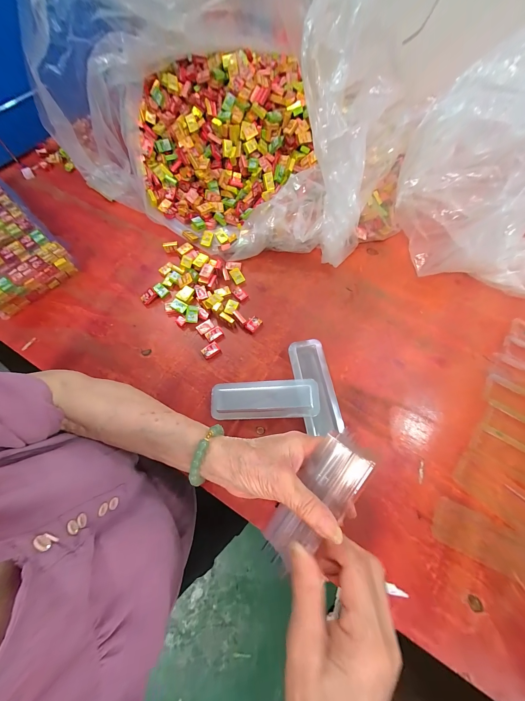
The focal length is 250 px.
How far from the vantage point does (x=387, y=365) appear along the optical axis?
0.360m

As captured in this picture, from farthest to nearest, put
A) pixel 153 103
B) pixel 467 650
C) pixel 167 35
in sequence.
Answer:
pixel 153 103, pixel 167 35, pixel 467 650

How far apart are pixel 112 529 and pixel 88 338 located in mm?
261

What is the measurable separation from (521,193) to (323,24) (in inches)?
11.63

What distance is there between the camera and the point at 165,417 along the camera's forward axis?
0.841 feet

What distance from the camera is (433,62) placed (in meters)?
0.600

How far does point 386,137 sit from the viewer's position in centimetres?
36.9

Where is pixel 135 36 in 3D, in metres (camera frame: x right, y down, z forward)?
(-0.187, -0.461, 0.363)

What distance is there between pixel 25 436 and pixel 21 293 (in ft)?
0.872

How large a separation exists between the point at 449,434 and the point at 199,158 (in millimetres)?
609

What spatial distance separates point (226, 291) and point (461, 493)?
16.40 inches

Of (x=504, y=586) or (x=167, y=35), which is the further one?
(x=167, y=35)

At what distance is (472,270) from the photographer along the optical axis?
36.7 centimetres

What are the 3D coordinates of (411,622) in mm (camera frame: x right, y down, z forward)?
(155, 281, 256)

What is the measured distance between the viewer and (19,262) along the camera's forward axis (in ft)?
1.247

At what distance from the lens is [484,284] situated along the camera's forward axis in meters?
0.412

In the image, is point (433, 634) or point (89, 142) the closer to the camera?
point (433, 634)

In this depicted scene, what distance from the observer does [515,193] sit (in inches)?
12.00

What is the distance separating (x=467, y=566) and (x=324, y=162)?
49.0cm

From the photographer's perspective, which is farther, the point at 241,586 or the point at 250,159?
the point at 241,586

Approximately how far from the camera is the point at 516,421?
326mm

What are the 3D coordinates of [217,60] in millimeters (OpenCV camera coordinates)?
(-84, -535, 457)

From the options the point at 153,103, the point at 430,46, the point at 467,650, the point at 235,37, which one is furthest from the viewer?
the point at 430,46
